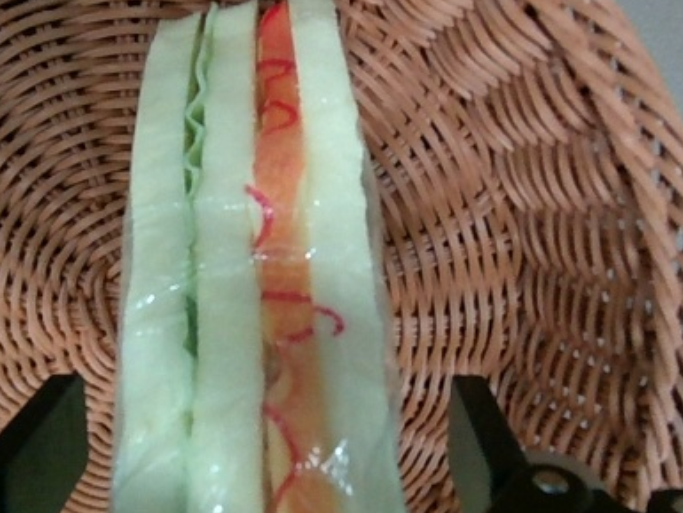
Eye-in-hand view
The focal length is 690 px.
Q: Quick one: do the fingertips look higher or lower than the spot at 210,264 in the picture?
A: lower
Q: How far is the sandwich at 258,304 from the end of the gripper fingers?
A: 4.3 cm
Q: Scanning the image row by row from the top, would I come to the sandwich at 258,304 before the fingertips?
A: yes
